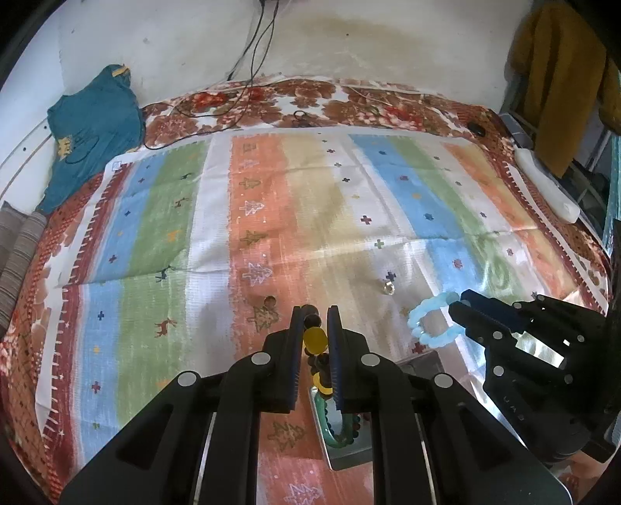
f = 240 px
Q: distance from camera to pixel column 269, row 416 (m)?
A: 0.217 meters.
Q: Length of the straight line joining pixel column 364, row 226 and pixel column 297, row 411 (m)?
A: 0.295 meters.
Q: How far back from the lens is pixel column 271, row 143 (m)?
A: 0.528 meters.
